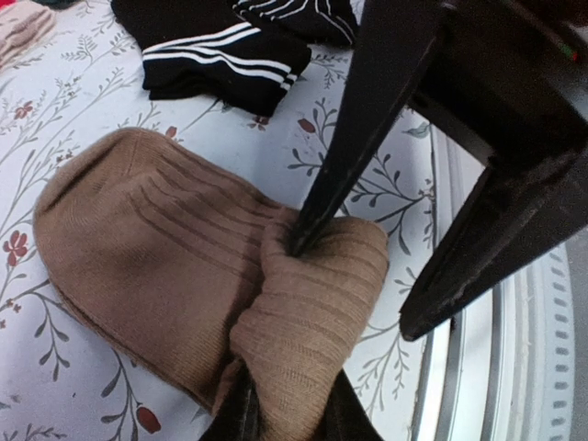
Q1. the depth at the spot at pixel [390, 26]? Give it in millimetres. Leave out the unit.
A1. 61

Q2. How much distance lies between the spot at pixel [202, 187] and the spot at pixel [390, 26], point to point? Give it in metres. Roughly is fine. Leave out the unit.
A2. 0.09

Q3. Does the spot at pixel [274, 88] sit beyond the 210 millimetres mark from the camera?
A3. No

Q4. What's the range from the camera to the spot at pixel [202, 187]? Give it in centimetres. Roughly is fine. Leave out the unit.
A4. 12

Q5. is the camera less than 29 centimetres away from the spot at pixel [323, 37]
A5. Yes

